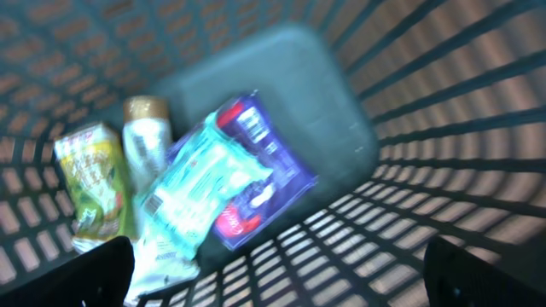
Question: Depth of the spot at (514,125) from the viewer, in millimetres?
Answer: 195 mm.

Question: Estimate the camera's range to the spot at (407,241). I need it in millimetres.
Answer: 201 mm.

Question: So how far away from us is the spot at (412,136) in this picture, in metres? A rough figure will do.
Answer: 0.30 m.

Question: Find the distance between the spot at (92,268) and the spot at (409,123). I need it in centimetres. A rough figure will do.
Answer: 30 cm.

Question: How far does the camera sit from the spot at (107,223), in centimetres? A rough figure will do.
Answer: 28 cm.

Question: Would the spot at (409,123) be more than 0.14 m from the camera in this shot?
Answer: Yes.

